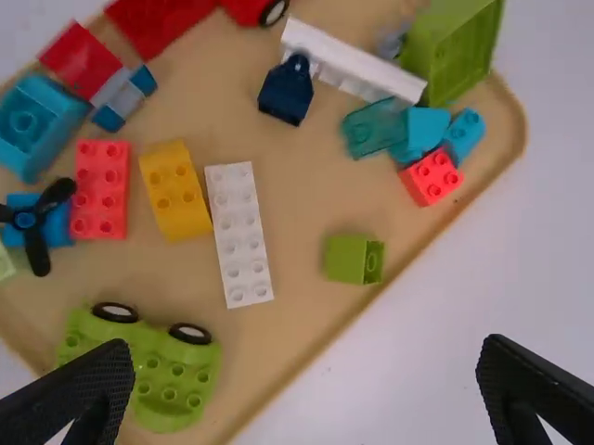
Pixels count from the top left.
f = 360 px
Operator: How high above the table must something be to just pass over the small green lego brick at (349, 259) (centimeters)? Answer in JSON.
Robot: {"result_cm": 3.8}
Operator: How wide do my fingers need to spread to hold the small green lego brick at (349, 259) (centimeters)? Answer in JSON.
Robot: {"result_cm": 4.1}
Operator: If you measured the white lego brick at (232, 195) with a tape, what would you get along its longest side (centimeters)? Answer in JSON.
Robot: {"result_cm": 9.9}
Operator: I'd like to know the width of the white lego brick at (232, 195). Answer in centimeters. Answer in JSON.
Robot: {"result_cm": 3.2}
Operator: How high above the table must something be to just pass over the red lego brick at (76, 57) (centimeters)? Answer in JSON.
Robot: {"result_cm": 3.7}
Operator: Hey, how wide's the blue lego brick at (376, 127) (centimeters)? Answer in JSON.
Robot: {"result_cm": 4.3}
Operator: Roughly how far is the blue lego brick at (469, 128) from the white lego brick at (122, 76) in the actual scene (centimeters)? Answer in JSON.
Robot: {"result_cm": 24.3}
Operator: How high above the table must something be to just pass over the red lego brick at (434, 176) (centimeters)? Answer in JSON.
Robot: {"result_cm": 2.5}
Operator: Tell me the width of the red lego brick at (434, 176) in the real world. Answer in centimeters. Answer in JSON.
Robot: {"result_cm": 3.7}
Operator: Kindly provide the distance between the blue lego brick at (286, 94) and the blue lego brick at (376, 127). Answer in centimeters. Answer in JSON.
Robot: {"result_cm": 6.7}
